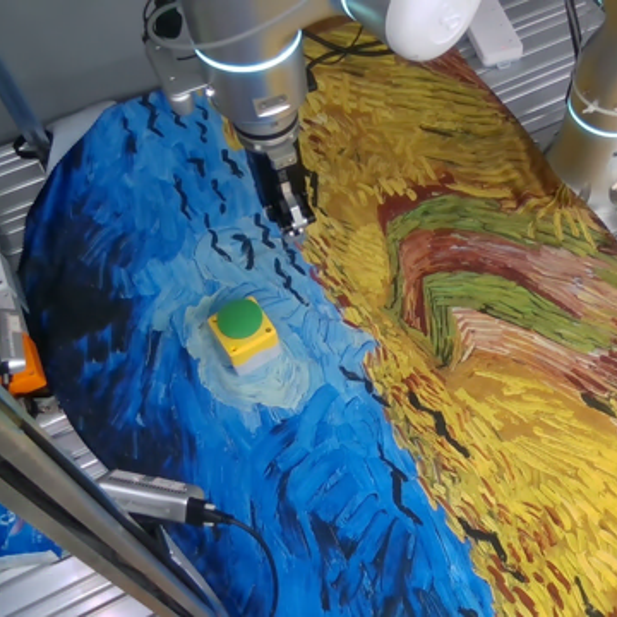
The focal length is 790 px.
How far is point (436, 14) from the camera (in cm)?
64.9
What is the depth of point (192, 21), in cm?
67.6
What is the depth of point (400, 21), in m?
0.644
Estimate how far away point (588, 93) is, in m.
1.067
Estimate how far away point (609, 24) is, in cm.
97.7
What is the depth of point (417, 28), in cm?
64.9
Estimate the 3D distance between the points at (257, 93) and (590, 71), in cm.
50.1
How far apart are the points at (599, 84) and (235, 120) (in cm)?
51.2
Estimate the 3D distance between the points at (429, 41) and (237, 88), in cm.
18.8
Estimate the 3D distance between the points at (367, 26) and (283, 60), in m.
0.091
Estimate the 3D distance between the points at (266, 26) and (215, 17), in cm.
4.4
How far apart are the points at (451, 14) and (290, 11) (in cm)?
14.4
